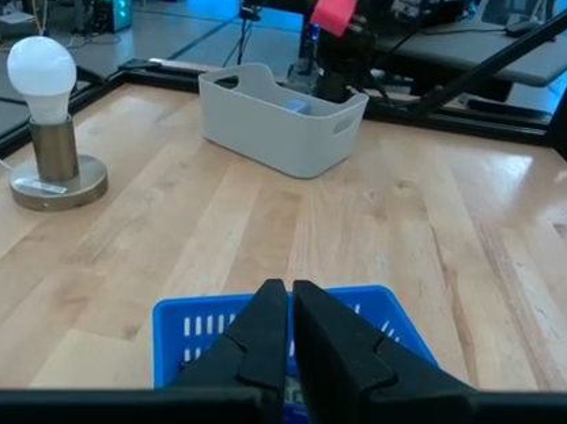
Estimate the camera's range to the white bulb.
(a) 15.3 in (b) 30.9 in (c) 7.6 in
a
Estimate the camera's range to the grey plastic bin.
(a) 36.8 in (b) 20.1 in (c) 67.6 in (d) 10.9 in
b
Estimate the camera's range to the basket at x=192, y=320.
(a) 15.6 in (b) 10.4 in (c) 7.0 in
b
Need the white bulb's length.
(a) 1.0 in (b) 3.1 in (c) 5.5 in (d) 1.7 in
b
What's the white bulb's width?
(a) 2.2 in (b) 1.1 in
a
